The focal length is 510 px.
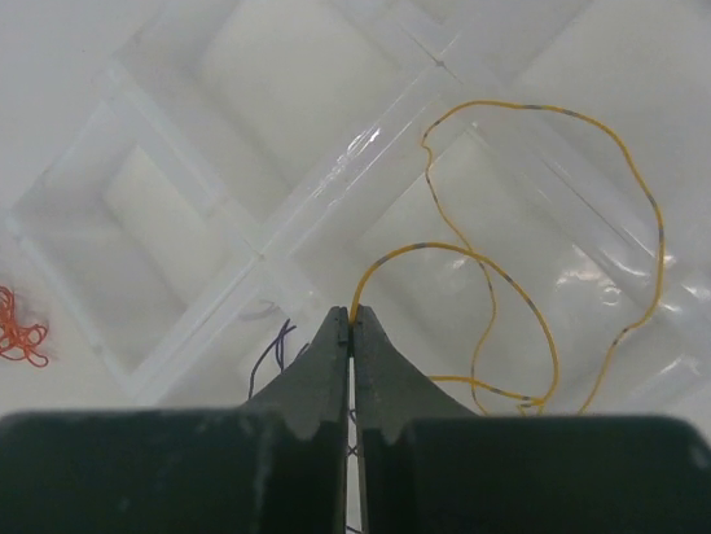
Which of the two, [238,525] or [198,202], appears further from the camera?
[198,202]

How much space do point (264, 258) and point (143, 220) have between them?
6.51 inches

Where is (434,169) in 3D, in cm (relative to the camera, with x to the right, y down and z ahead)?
(4.5, -5.6, 29.0)

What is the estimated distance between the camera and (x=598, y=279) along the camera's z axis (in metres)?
0.265

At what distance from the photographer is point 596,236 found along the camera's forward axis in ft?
0.648

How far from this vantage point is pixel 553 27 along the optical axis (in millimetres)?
254

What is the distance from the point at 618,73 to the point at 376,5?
5.12 inches

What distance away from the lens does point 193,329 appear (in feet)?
0.875

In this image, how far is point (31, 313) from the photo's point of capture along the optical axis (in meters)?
0.416

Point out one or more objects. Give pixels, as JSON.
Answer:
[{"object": "thin yellow wire", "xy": [523, 106]}, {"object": "clear divided tray", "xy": [317, 192]}]

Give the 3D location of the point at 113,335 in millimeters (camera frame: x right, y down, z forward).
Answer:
(-141, 39, 293)

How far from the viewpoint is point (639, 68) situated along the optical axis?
0.249 metres

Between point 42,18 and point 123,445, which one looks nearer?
point 123,445

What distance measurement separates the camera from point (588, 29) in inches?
10.04

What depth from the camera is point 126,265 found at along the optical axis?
350 millimetres

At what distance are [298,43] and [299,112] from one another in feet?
0.138

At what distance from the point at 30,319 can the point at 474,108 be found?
1.303ft
